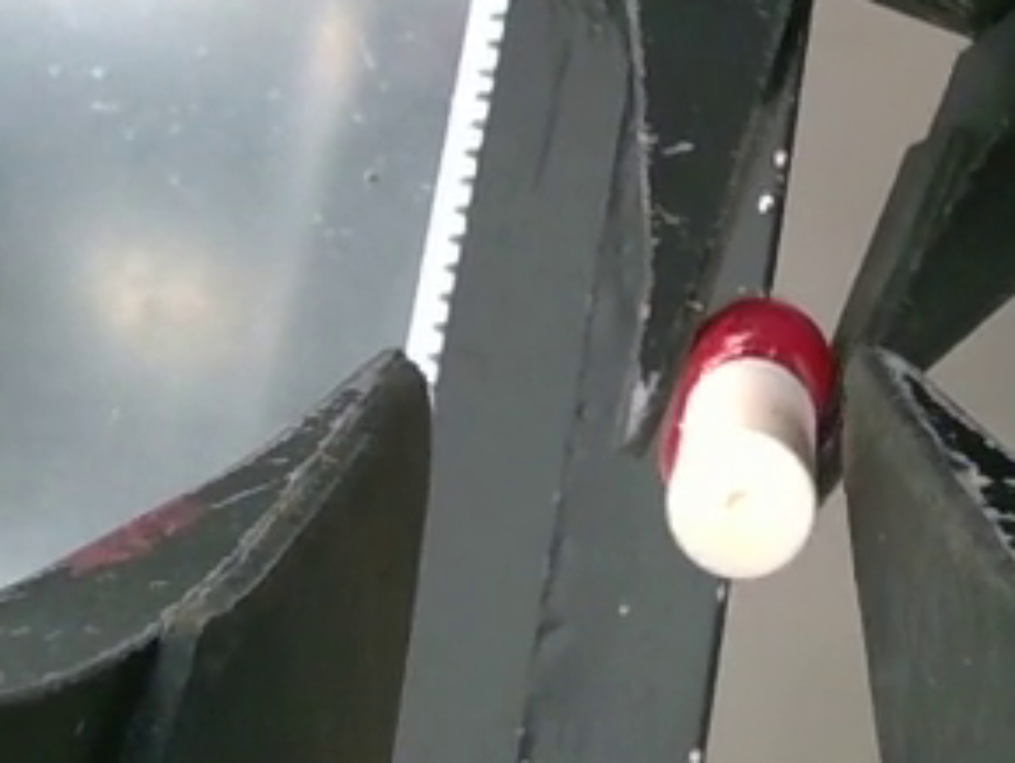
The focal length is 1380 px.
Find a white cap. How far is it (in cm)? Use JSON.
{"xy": [736, 498], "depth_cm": 13.5}
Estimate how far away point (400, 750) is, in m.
0.469
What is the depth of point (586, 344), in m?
0.483
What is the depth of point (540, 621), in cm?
46.7
